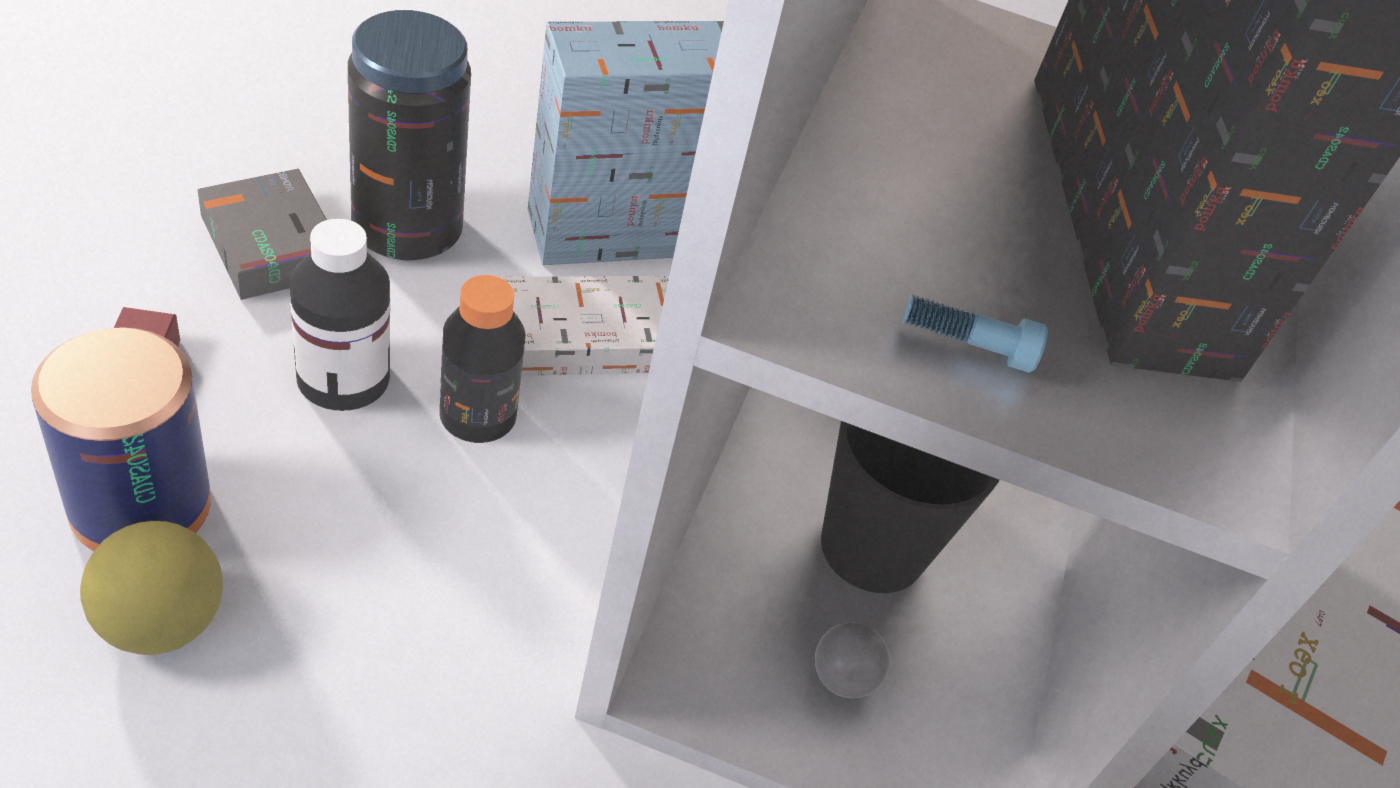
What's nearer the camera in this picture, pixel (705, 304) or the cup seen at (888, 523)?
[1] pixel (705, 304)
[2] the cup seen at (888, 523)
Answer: 1
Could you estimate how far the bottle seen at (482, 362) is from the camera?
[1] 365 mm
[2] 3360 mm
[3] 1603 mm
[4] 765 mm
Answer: 4
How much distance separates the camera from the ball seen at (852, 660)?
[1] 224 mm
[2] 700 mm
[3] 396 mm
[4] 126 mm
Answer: 2
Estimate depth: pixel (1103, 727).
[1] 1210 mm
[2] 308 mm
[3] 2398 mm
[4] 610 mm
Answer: 4
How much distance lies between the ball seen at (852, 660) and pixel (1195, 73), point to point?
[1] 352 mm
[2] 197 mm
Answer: 1
